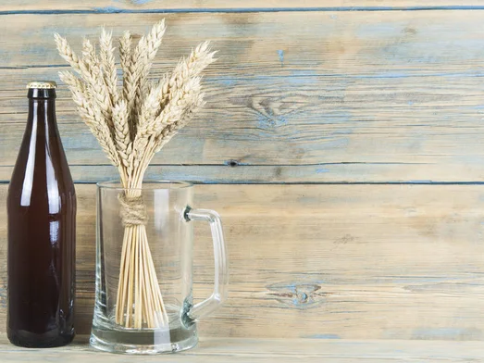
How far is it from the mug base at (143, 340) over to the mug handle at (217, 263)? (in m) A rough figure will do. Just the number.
0.10

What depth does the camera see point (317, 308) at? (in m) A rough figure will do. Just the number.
1.10

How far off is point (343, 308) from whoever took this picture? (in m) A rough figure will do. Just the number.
1.10

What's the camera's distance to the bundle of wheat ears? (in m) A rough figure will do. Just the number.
0.99

